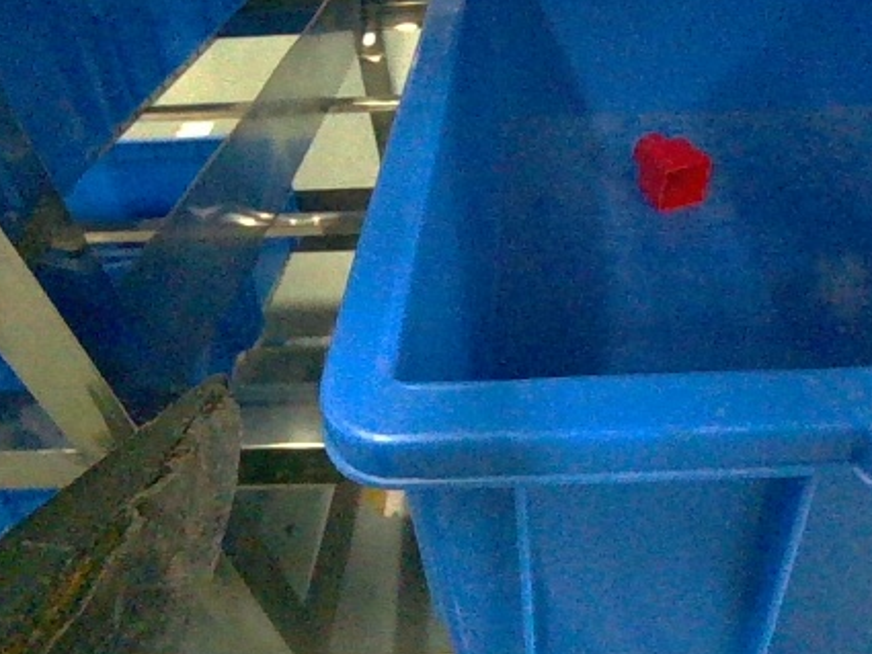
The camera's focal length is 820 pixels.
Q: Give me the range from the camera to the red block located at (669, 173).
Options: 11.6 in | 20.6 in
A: 20.6 in
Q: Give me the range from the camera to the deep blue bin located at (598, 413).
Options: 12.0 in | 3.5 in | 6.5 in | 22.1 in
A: 6.5 in
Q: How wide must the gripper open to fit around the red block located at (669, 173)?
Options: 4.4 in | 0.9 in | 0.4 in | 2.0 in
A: 2.0 in
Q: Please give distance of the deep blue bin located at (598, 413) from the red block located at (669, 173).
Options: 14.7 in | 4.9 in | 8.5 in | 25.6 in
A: 14.7 in
